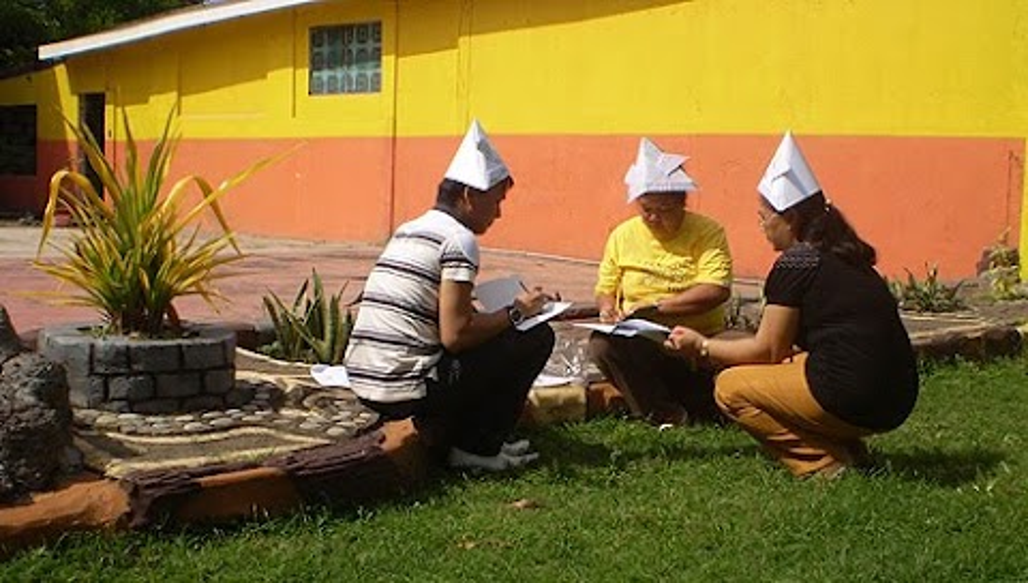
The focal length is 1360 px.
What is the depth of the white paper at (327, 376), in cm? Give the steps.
Edge pixels: (310, 374), (348, 376)
Actual span: about 16.4 cm
Apparent span = sqrt((348 - 310)^2 + (376 - 374)^2) = 38 px
Depth = focal length * actual span / apparent span = 1360 * 16.4 / 38 = 586.9 cm
